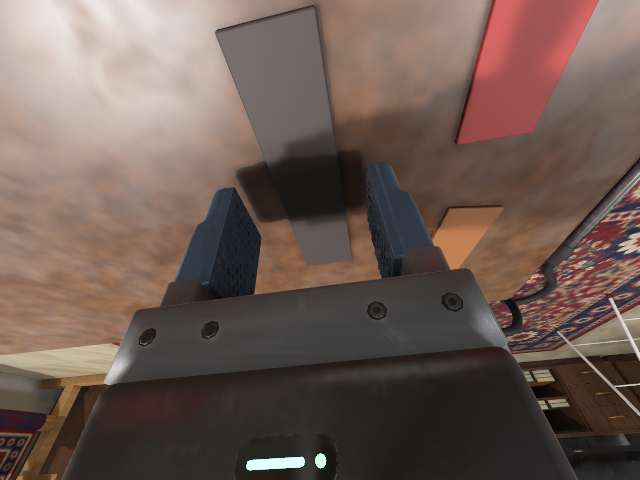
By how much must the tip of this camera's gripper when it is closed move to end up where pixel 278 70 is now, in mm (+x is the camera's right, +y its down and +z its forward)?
(-9, -44, -38)

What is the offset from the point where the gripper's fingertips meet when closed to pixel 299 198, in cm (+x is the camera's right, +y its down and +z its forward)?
(-0.5, -0.5, 0.8)

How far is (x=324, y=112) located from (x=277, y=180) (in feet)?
0.133

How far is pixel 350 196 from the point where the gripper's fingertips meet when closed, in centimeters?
2.8

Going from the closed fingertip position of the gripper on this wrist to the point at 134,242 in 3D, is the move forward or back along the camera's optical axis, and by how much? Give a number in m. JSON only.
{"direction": "forward", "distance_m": 0.033}

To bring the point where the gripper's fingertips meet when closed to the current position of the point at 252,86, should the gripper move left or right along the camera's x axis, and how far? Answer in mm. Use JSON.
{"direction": "left", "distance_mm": 19}

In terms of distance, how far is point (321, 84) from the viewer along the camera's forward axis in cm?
9.6

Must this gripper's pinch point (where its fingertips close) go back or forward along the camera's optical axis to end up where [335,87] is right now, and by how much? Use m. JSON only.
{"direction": "back", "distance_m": 0.030}

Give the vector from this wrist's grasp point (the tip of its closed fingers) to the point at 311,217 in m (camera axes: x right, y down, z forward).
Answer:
(0.002, 0.004, 0.020)

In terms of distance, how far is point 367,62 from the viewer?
0.308ft

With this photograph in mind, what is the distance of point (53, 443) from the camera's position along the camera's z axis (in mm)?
1763

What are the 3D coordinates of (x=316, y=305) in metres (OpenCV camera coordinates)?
(-0.001, 0.017, 0.066)

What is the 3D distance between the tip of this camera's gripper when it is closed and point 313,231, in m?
0.032

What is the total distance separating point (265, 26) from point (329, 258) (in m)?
0.132

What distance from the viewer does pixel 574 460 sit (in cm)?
197.5

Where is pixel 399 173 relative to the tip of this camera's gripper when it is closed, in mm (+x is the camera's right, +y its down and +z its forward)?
(48, -17, 2)

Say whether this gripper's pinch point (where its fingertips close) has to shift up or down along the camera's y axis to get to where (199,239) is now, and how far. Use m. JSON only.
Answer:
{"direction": "down", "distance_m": 0.018}

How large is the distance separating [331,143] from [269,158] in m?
0.030

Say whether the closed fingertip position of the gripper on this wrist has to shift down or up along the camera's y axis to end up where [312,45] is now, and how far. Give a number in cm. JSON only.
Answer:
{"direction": "up", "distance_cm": 4.9}

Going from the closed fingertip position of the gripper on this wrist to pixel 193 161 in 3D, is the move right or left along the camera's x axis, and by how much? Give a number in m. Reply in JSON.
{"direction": "left", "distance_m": 0.054}
